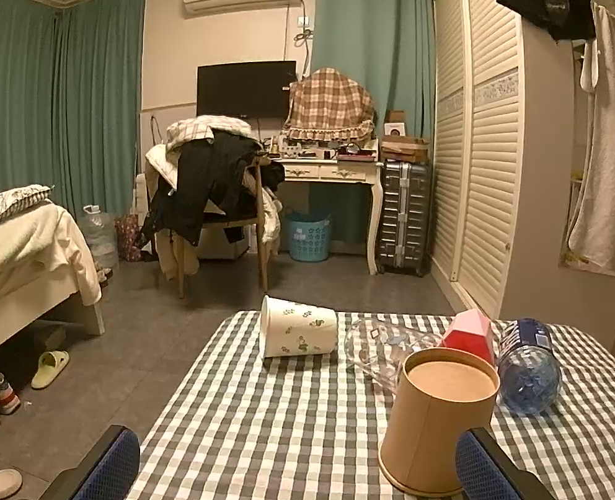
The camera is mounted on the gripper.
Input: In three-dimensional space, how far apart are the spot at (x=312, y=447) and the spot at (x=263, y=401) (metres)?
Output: Approximately 0.078 m.
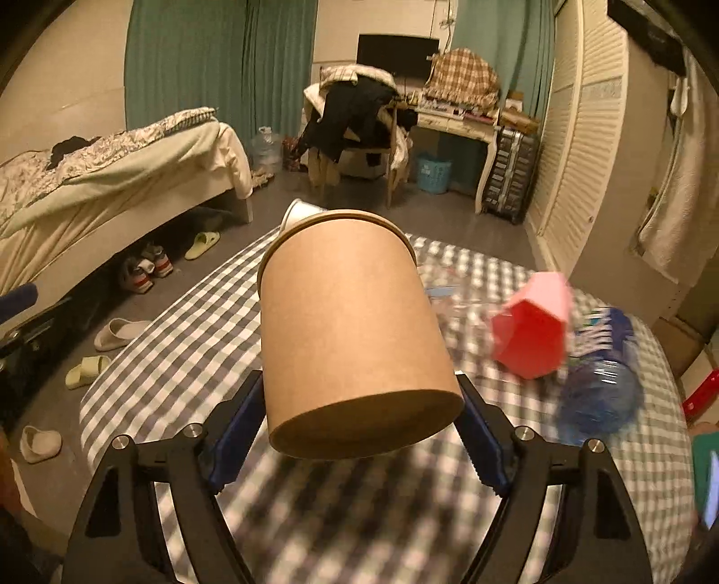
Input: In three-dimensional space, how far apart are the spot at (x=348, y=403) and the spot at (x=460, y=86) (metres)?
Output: Approximately 2.363 m.
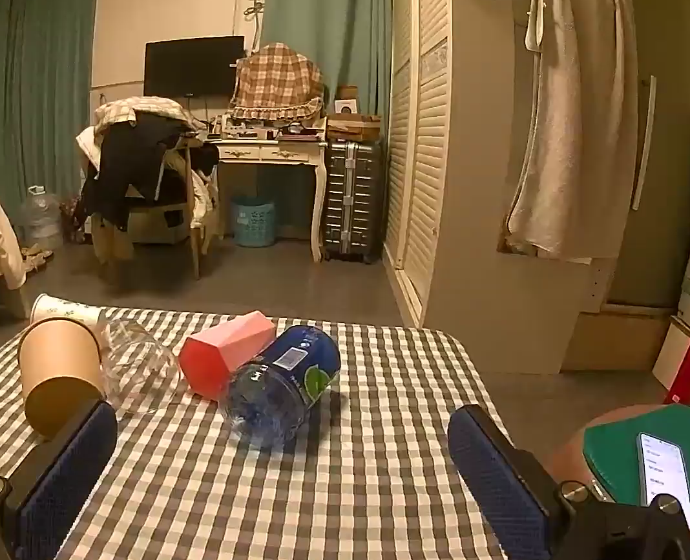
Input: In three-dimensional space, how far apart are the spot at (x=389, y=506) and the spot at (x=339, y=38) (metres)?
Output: Approximately 2.617 m.
